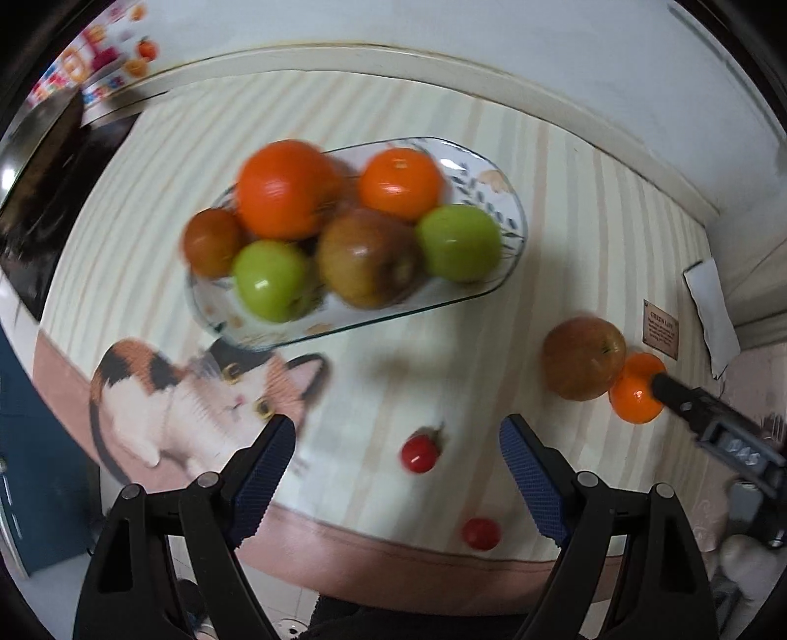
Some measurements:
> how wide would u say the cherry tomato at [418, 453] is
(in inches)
The width of the cherry tomato at [418, 453] is 1.0 in.
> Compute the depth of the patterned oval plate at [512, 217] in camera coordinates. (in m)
From the lens, the patterned oval plate at [512, 217] is about 0.219 m away.
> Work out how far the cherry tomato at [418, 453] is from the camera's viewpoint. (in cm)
The range from the camera to the cherry tomato at [418, 453] is 18.9 cm.
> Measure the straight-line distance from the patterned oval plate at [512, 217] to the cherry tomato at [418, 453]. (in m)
Measured in 3D, the distance from the patterned oval plate at [512, 217] to the cherry tomato at [418, 453] is 0.194 m.
